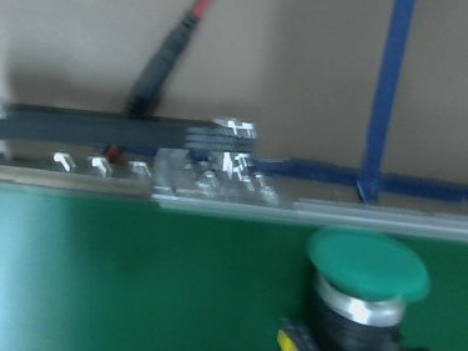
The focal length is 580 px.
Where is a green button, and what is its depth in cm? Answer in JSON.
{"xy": [373, 267], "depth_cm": 21.5}
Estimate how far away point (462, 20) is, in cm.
27.4
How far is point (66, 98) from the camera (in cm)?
27.3
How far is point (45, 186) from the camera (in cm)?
20.9
